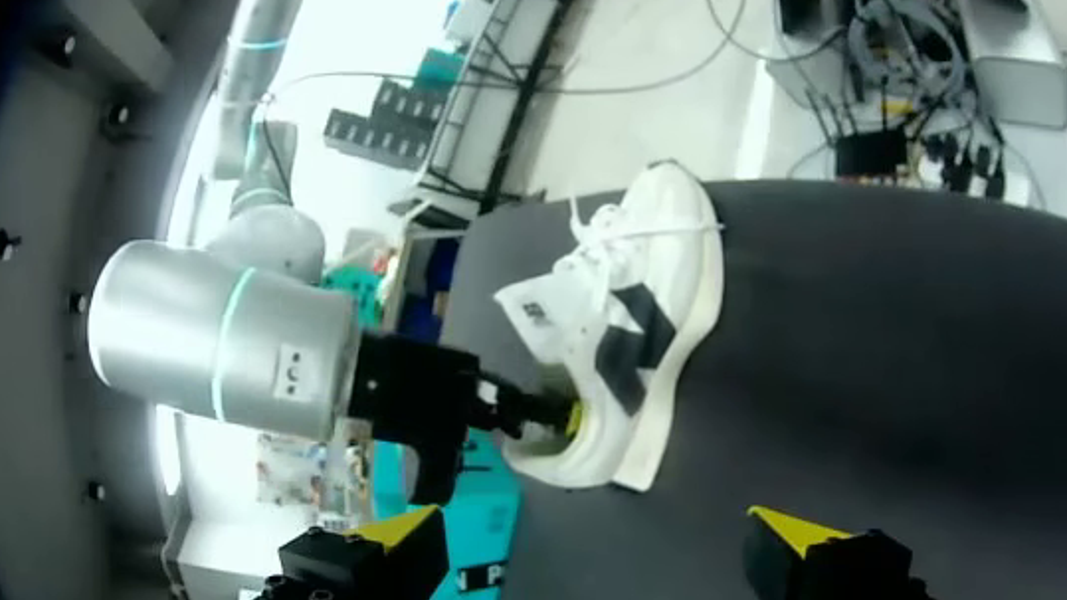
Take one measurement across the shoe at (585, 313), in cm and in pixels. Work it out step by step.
Actual size ≈ 14.7 cm
Edge pixels: (515, 285), (689, 354)
Size in the image = √((689 - 515)² + (354 - 285)²) = 187 px
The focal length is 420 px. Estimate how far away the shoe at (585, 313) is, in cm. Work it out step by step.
Depth = focal length · actual size / size in the image = 420 · 14.7 / 187 = 33.0 cm
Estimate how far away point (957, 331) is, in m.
0.17
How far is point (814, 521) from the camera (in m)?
0.23
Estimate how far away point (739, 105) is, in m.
1.28
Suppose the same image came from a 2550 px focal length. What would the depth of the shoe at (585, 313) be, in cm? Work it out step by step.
Depth = focal length · actual size / size in the image = 2550 · 14.7 / 187 = 200.5 cm
